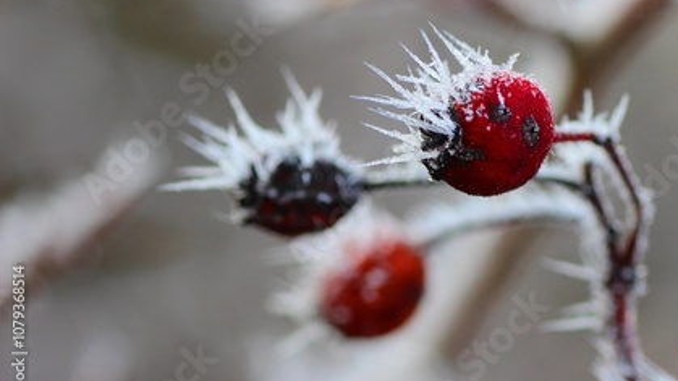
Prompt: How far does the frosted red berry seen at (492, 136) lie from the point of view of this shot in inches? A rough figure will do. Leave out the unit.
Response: 5

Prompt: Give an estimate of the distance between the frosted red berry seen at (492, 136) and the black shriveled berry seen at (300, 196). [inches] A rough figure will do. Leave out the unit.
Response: 1

